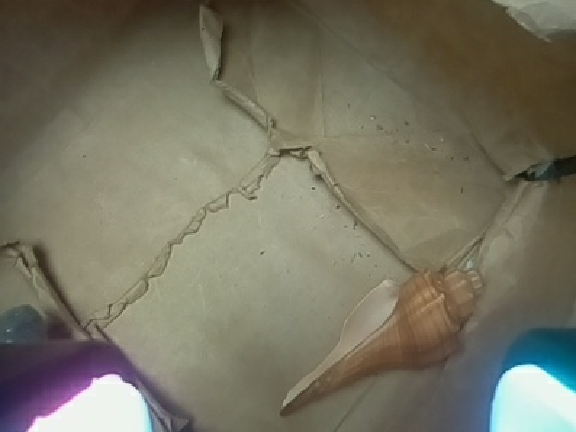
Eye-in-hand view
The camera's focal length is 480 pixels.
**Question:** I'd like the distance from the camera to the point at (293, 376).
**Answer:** 0.184 m

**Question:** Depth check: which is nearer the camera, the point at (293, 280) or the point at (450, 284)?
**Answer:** the point at (450, 284)

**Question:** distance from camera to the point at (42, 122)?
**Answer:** 0.197 m

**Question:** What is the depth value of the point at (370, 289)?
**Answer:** 0.191 m

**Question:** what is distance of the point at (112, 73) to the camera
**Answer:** 0.202 m

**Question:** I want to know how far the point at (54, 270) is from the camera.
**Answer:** 0.192 m

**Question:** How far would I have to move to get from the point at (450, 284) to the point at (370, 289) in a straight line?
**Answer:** 0.035 m

